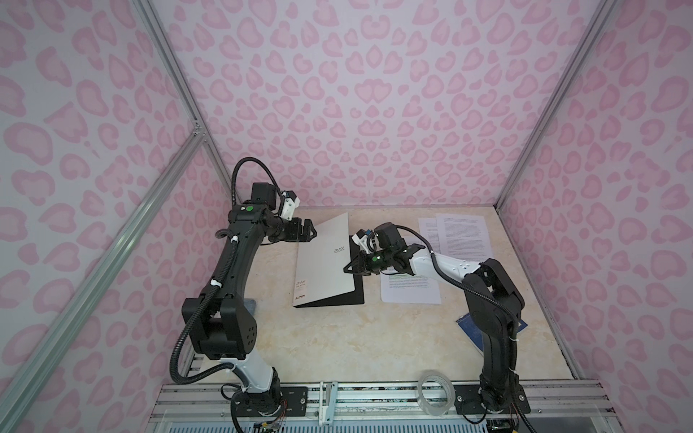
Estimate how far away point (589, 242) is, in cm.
80.9
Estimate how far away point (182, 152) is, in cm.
83.7
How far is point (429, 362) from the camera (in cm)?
82.0
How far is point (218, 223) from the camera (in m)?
1.091
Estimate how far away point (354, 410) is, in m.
0.734
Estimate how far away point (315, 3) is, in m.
0.719
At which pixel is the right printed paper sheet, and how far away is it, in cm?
(458, 234), 113.1 cm
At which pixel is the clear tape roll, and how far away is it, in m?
(432, 410), 0.716 m
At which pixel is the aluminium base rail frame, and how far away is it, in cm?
(581, 407), 74.2 cm
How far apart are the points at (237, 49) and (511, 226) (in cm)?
122.8
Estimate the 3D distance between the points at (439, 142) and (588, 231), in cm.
55.1
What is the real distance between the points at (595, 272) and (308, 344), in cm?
88.9
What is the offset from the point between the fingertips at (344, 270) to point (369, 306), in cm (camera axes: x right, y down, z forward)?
8.5, 13.3, 4.8
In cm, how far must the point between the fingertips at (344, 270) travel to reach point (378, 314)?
19.7
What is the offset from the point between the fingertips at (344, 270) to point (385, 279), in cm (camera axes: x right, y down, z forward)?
14.9, 5.1, 11.9
